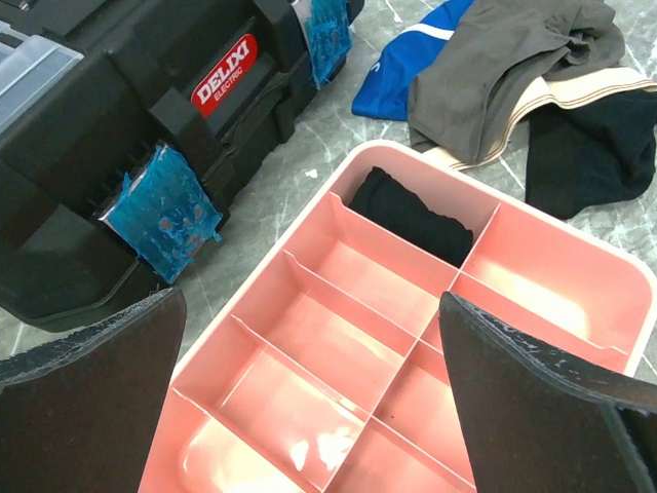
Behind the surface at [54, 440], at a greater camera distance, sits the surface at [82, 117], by 16cm.
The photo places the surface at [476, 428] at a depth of 11cm.
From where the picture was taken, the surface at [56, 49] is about 24cm away.
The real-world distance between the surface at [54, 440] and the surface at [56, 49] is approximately 24cm.
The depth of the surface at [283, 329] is 38cm.
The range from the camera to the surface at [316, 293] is 36cm.
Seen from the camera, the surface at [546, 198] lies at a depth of 40cm.
